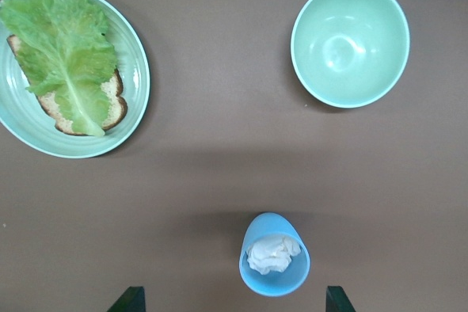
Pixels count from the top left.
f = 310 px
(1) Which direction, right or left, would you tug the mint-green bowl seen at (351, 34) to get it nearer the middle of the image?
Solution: Left
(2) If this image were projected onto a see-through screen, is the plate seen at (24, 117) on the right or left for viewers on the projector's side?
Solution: Left
